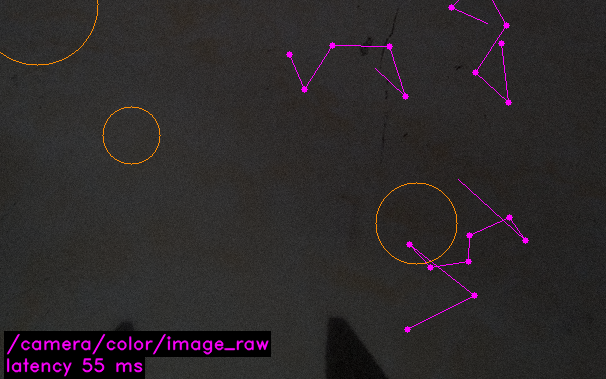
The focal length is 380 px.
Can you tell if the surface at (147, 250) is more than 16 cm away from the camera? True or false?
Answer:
True
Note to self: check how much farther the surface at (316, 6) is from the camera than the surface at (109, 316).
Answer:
9.0 cm
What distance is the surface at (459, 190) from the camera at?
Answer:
32.1 cm
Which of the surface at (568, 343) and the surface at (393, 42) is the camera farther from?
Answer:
The surface at (393, 42)
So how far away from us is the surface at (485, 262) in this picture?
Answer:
30.9 cm
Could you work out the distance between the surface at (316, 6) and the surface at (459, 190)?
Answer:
19.1 cm
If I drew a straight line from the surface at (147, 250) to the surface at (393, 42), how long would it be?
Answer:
26.6 cm
